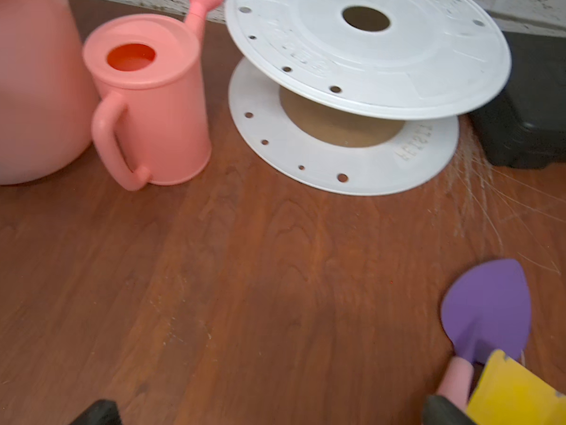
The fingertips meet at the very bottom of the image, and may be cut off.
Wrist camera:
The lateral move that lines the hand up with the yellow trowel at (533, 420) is 7.6 inches right.
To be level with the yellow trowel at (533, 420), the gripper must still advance 3.7 inches.
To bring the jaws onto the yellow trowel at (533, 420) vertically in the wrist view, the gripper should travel 5.2 inches down.
